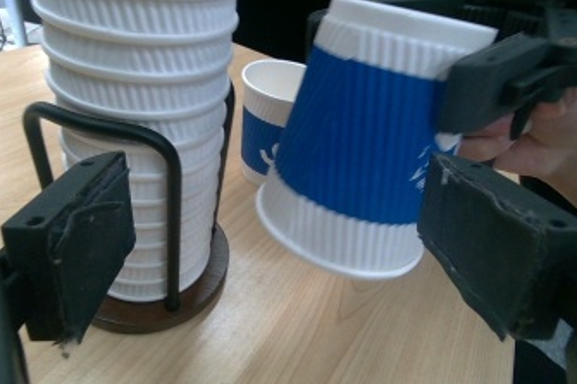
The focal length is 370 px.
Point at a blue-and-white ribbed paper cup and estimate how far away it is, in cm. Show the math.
Location: (340, 192)
Opposite edges: (325, 267), (411, 10)
Size in the image = √((411 − 325)² + (267 − 10)²) = 271 px
Physical size ≈ 9.2 cm
Distance from the camera = focal length × physical size / size in the image = 370 × 9.2 / 271 = 12.6 cm
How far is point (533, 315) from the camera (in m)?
0.068
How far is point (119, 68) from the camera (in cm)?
13.2
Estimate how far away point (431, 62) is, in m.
0.112
